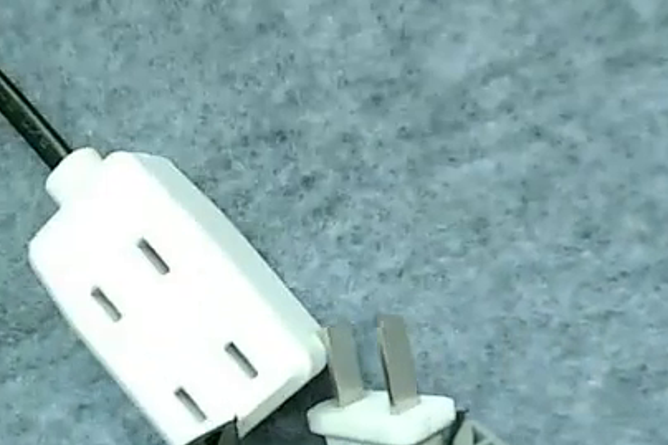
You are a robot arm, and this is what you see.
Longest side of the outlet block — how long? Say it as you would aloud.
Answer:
Two inches.
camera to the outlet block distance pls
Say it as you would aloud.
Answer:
Five inches.
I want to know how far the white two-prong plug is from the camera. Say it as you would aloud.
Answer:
Five inches.
